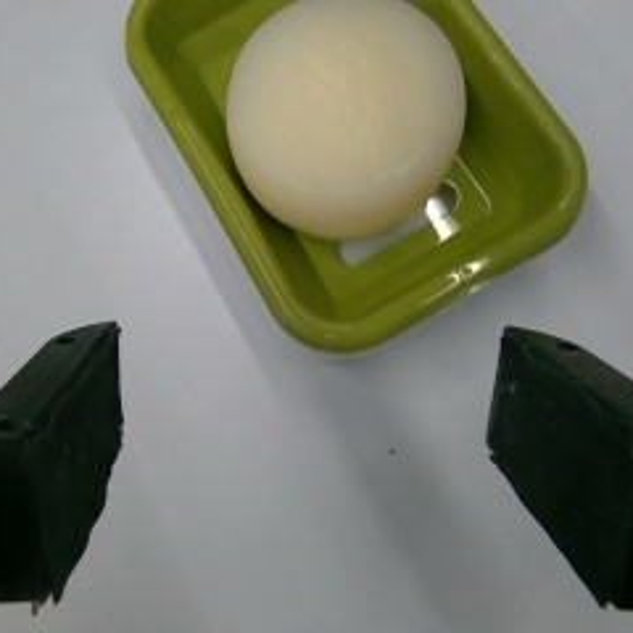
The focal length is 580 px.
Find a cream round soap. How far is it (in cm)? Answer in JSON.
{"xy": [346, 88], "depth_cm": 14.9}
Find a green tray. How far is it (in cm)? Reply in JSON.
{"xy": [346, 301], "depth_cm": 17.4}
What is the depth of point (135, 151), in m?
0.204
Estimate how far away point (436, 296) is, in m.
0.148
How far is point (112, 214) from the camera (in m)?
0.201
